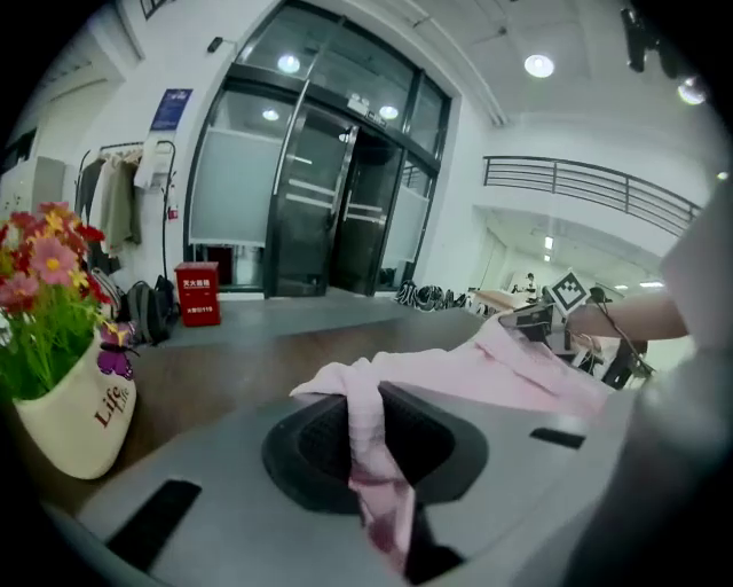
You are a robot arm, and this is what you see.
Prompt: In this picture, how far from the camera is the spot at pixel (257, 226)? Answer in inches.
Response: I'd say 66.4in.

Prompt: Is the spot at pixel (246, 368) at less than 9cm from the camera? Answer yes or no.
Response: no

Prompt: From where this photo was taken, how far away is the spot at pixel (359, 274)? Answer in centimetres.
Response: Roughly 272.6cm from the viewpoint.

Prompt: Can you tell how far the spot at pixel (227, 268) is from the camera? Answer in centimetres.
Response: Somewhere near 170.9cm.

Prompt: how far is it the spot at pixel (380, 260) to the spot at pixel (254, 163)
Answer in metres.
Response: Around 2.163m.

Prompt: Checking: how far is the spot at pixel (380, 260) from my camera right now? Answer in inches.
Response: The spot at pixel (380, 260) sits about 109.5in away.

